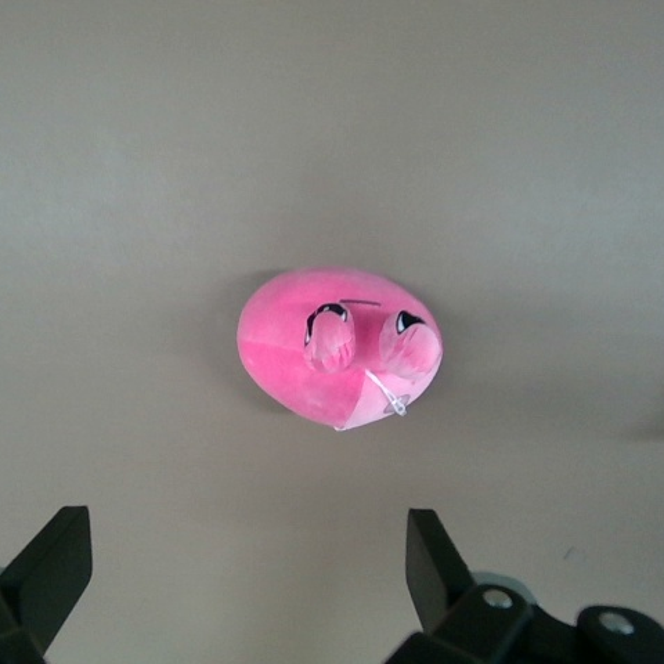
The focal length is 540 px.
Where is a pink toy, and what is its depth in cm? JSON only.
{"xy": [338, 342], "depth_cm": 41.3}
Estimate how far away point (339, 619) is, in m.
0.636
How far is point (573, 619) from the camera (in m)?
0.641
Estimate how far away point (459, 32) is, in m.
0.533
